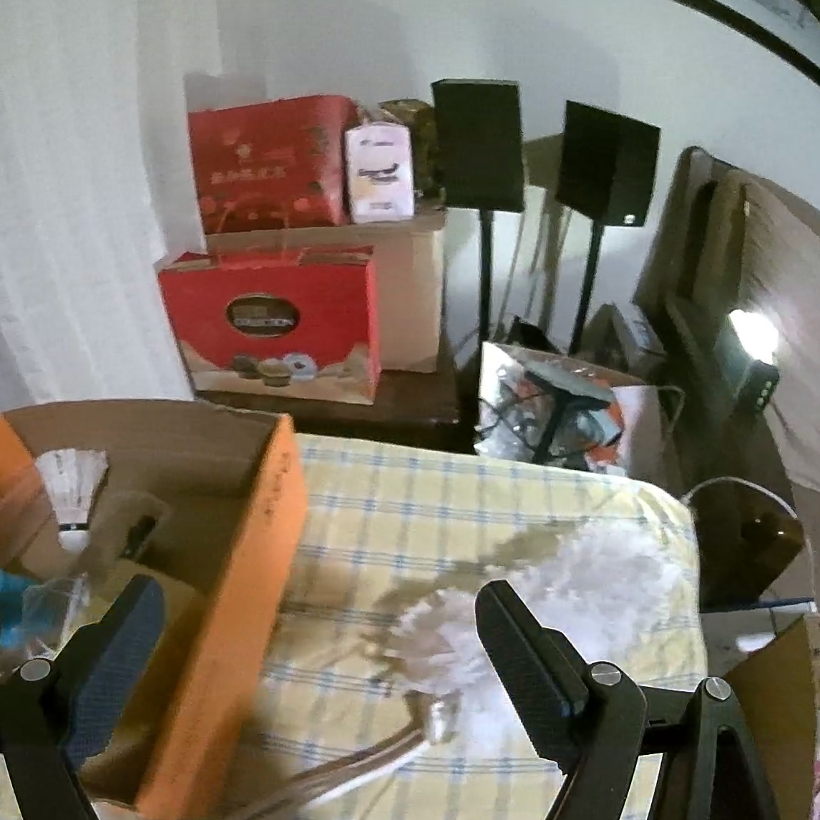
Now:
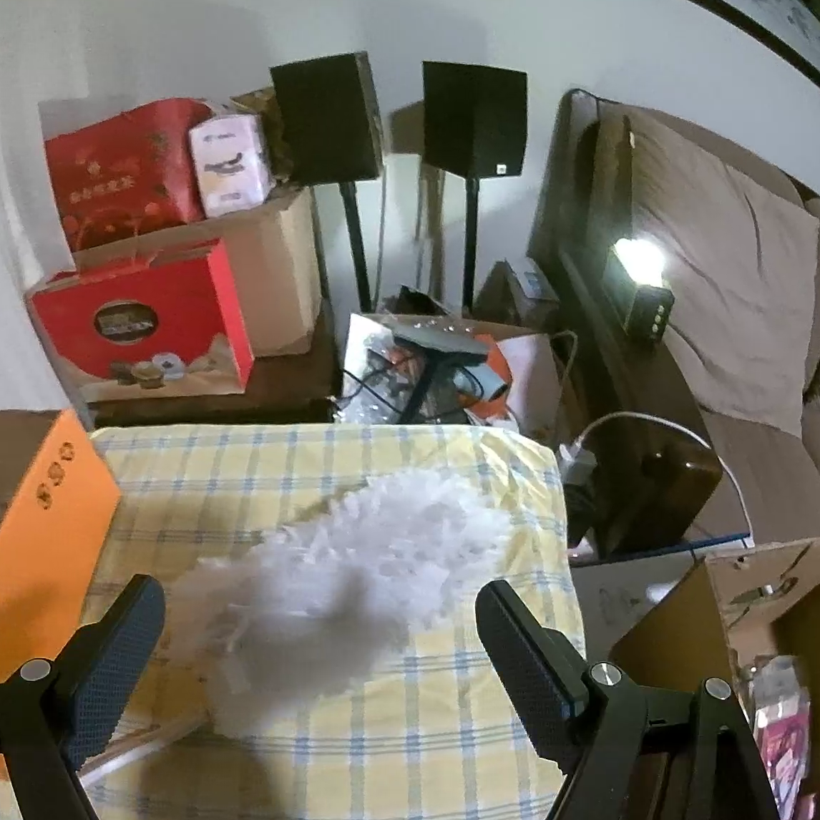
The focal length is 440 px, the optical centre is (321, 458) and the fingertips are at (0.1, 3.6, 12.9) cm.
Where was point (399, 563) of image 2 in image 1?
[614, 605]
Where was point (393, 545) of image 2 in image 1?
[611, 589]
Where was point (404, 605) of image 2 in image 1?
[613, 642]
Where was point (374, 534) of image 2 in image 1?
[596, 578]
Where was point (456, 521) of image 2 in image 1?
[656, 572]
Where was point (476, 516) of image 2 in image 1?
[667, 568]
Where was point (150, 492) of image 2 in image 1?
[339, 508]
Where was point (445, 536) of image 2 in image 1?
[648, 584]
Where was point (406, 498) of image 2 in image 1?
[619, 547]
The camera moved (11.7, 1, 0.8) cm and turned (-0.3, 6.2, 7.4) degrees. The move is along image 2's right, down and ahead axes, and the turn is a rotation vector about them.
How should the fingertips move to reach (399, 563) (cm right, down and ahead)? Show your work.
Match in image 1: (614, 605)
Lens distortion: too large to triangulate
Estimated depth ~ 21.3 cm
Right of the camera ~ 3.9 cm
Down from the camera ~ 5.2 cm
From the fingertips = (right, down, depth) - fingertips = (3.9, 5.2, 21.3) - (0.1, 3.6, 12.9) = (3.8, 1.6, 8.4) cm
Between the fingers? no
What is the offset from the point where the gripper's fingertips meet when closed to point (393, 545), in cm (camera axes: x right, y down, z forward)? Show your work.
Match in image 1: (611, 589)
Lens distortion: too large to triangulate
Estimated depth ~ 21.6 cm
Right of the camera = (x - centre x) * depth / focal length = (393 - 321) * 21.6 / 440 = 3.5 cm
Down from the camera = (y - centre y) * depth / focal length = (545 - 458) * 21.6 / 440 = 4.3 cm
From the fingertips = (right, down, depth) - fingertips = (3.5, 4.3, 21.6) - (0.1, 3.6, 12.9) = (3.4, 0.7, 8.7) cm
Between the fingers? no
